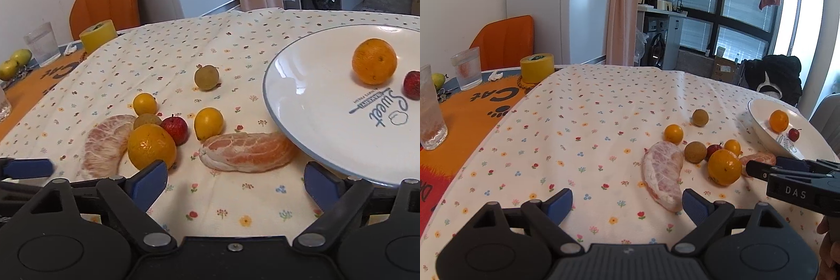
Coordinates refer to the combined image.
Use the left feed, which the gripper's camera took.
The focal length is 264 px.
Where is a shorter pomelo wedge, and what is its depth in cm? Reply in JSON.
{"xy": [247, 152], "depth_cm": 17.2}
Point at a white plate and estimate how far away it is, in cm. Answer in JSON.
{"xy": [325, 136], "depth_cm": 18.5}
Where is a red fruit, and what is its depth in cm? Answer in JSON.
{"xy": [415, 85], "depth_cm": 18.9}
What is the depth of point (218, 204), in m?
0.16
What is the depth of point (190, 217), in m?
0.16
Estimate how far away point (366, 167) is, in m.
0.15
